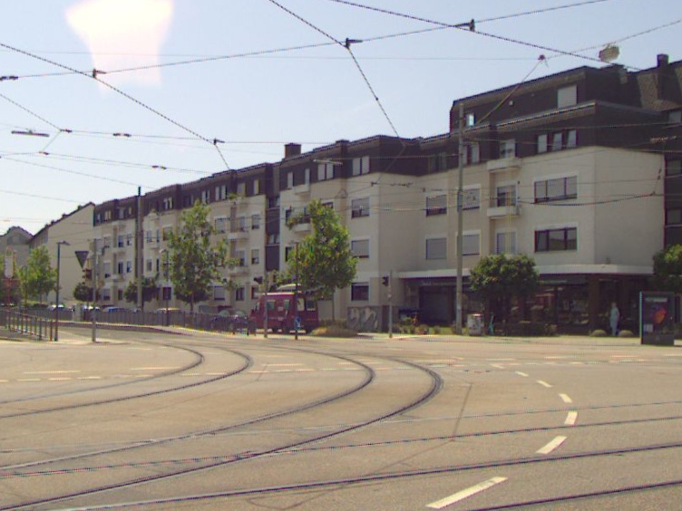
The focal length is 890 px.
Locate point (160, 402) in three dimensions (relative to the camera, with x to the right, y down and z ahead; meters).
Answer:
(-2.69, 2.10, 12.98)

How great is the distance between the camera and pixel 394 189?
61.9 m

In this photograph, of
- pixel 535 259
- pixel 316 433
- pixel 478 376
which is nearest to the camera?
pixel 316 433

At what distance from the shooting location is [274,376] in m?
17.8

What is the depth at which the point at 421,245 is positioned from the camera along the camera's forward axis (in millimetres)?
62256

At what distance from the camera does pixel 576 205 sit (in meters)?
52.6

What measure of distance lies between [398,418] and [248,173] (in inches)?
2449

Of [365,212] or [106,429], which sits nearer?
[106,429]

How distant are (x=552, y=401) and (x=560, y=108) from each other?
41388mm

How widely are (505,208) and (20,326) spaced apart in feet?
96.4

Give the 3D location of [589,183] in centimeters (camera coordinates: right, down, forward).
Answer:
(1335, -375, 5210)

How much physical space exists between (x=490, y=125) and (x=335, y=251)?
13.8 meters

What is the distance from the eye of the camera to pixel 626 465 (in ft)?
30.0

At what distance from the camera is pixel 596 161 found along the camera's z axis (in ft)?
172

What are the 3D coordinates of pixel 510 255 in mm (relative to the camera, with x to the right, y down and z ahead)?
(8874, 76, 50032)

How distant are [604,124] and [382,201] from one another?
1482 centimetres

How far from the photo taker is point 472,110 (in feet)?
207

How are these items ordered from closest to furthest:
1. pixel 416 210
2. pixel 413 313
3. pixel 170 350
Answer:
1. pixel 170 350
2. pixel 413 313
3. pixel 416 210

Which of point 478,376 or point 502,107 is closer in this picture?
point 478,376

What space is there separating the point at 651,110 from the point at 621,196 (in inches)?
223

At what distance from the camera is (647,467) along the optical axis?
9055 millimetres

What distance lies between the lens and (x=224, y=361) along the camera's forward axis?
2195cm

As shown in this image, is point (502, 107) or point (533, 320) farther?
point (502, 107)
